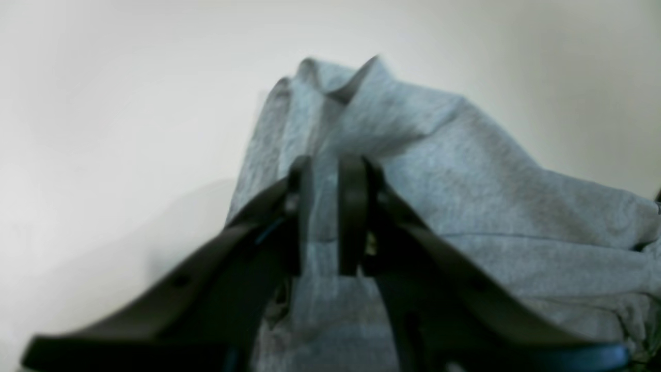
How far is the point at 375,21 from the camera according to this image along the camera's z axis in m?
0.177

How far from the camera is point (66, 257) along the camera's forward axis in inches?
4.91

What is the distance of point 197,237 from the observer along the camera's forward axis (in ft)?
0.472

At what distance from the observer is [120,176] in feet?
0.429

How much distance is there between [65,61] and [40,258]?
8.8cm

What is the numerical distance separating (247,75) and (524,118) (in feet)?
0.726

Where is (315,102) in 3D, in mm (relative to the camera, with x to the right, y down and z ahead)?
(-11, -46, 151)

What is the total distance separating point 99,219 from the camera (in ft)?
0.422

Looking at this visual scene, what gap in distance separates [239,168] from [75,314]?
99mm

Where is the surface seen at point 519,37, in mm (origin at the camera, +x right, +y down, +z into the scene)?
(151, -125, 229)

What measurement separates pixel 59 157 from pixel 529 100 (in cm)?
31.4

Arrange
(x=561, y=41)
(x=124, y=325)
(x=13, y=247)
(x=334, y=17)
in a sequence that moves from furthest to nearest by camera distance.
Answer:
1. (x=561, y=41)
2. (x=334, y=17)
3. (x=13, y=247)
4. (x=124, y=325)

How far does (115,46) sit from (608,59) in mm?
415

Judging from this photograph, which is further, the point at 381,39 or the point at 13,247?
the point at 381,39

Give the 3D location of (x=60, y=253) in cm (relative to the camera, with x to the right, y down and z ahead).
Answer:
(-12.4, 2.9, 12.4)

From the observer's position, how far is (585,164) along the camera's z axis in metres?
0.269

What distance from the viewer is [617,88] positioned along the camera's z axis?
28.9cm

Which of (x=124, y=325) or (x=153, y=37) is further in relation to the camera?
(x=153, y=37)

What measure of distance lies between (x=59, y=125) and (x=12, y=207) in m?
0.040

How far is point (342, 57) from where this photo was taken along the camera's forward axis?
16.9 cm

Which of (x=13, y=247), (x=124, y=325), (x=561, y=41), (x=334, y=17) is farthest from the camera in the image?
(x=561, y=41)

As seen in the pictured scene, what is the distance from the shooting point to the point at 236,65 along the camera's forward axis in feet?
0.484
